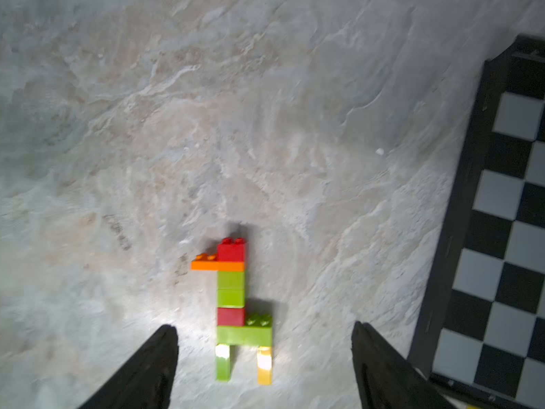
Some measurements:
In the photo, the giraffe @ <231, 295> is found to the left of the gripper.
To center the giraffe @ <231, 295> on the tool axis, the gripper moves 3.4 centimeters left and 12.0 centimeters down.
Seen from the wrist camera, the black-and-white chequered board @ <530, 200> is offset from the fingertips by 27.8 centimeters right.
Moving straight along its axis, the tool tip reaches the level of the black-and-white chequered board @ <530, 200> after 15.5 centimeters.
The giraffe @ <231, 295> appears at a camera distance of 26.7 centimeters.
